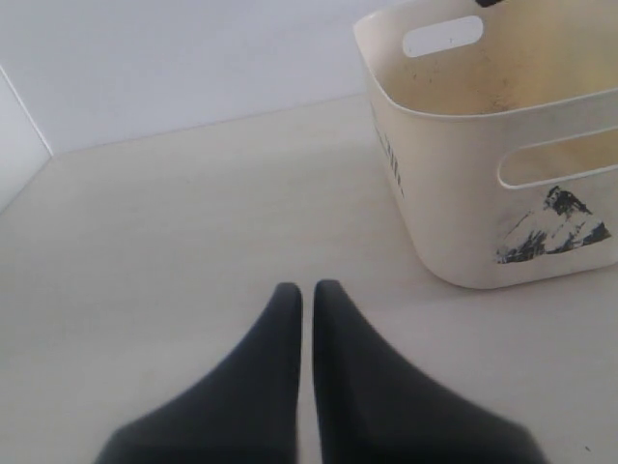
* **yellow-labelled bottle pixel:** not in the image
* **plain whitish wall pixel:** column 194, row 58
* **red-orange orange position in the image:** not found
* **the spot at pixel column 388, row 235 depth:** 41.9 cm
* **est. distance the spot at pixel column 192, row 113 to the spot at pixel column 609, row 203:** 55.4 cm
